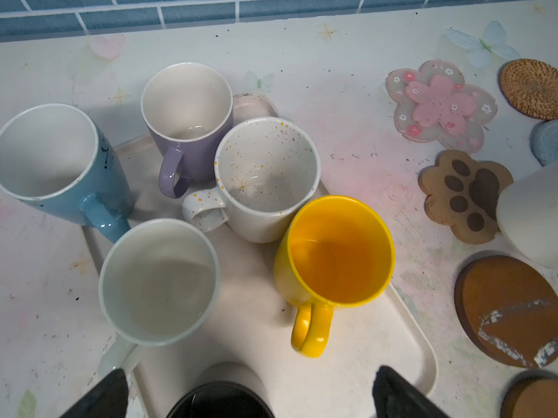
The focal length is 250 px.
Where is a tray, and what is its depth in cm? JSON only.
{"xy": [317, 390], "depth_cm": 25.0}
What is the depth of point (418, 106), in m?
0.357
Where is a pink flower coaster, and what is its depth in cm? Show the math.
Position in the image: (444, 111)
Edge pixels: (387, 92), (494, 115)
Size in the image = √((494 − 387)² + (115 − 92)²) = 109 px
True size ≈ 15.3 cm
Depth = focal length × true size / size in the image = 250 × 15.3 / 109 = 35.1 cm
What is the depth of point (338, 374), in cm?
25.5
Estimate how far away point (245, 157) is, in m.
0.263
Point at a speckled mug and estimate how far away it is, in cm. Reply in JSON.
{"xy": [267, 162], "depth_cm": 28.3}
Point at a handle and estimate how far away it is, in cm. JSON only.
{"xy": [312, 323], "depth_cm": 18.8}
